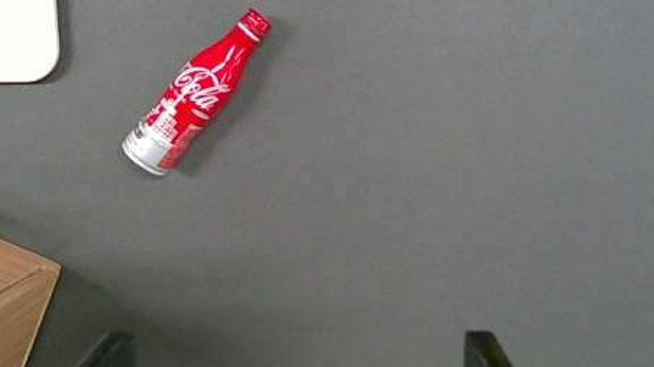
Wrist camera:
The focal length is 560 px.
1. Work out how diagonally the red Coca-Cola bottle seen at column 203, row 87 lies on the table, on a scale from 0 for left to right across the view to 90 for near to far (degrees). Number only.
49
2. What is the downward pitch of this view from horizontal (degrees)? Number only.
80
